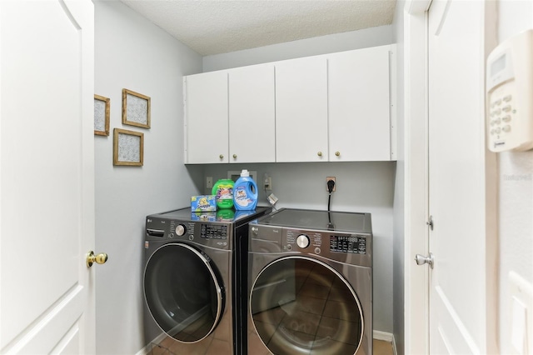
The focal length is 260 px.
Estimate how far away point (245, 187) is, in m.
2.06
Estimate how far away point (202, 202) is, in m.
1.97
